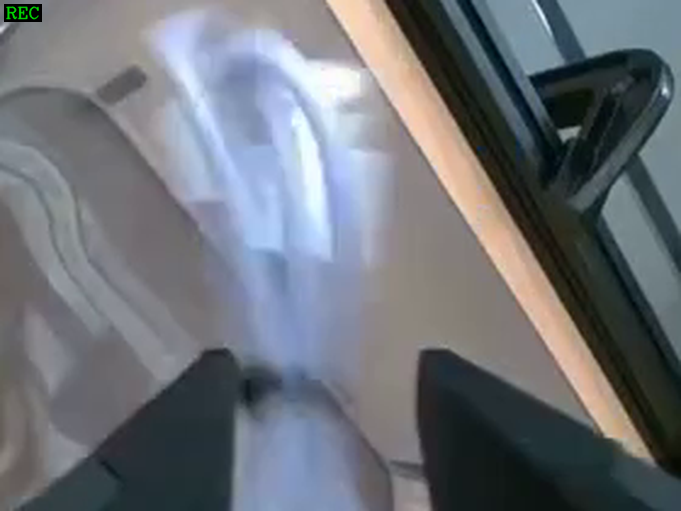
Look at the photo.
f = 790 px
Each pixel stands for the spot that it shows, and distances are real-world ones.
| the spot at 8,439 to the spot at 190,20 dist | 12.6 centimetres |
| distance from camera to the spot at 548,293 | 30.8 centimetres |
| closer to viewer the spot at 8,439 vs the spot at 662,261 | the spot at 8,439 |
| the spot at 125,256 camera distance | 20.3 centimetres |
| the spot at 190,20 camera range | 22.6 centimetres |
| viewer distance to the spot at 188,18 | 22.5 centimetres |
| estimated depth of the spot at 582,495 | 7.3 centimetres |
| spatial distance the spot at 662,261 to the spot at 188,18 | 184.3 centimetres |
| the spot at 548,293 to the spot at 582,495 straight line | 24.2 centimetres |
